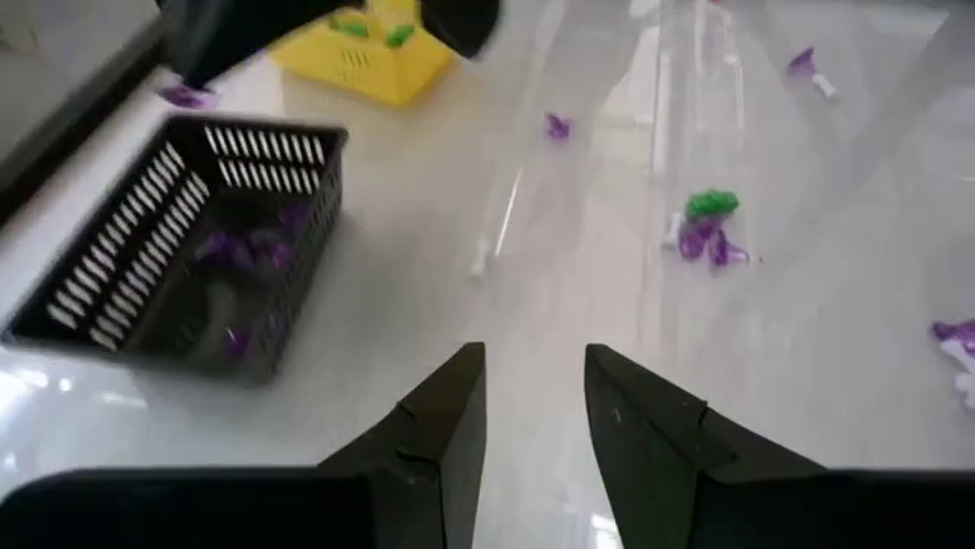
Left of the end effector or right of it, where's the black basket seen at (171, 290)? -> From what I can see, left.
Sideways distance, fingertips to the tiny green trinket seen at (712, 203)? Roughly is fine. -> 0.13m to the right, approximately.
Distance of the yellow basket seen at (351, 61) from the gripper fingertips? Roughly is fine. -> 0.32m away.
Would the hand remain short of the black basket seen at (171, 290) following a 0.095m forward move along its axis? True or false? -> True
